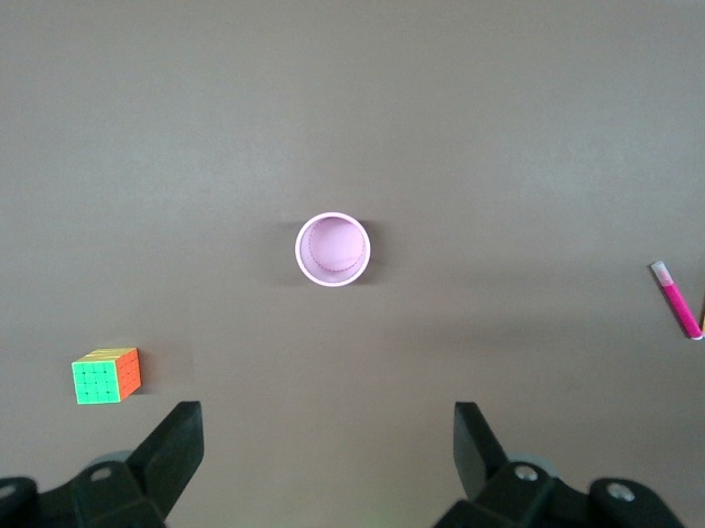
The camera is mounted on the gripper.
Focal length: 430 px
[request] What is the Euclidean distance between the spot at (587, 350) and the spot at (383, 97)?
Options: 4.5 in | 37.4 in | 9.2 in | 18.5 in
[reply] 18.5 in
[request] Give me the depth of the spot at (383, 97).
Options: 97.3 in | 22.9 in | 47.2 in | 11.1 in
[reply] 22.9 in
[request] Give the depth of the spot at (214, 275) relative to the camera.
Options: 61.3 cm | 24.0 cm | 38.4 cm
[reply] 61.3 cm
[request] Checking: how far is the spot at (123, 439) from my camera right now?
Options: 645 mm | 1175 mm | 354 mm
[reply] 645 mm
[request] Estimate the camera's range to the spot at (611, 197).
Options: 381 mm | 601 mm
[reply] 601 mm
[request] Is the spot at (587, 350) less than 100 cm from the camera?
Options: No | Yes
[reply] Yes
